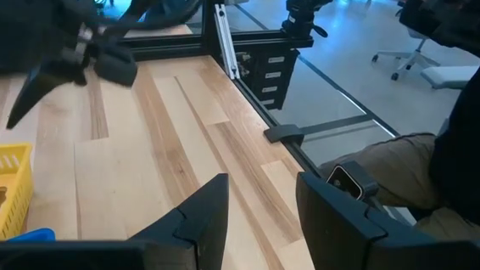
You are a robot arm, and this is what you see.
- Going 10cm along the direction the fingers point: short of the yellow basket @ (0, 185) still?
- Yep
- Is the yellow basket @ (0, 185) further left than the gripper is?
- Yep
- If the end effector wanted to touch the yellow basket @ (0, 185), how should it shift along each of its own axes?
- 24.8cm to the left, 8.1cm down, 13.8cm forward
